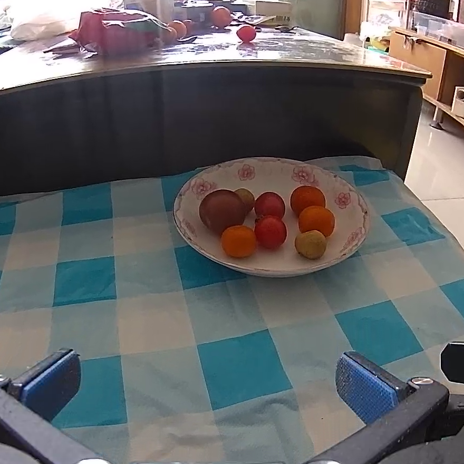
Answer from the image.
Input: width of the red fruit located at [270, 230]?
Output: 2.7 cm
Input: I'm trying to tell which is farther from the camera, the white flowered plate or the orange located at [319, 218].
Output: The white flowered plate
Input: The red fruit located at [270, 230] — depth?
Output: 32.9 cm
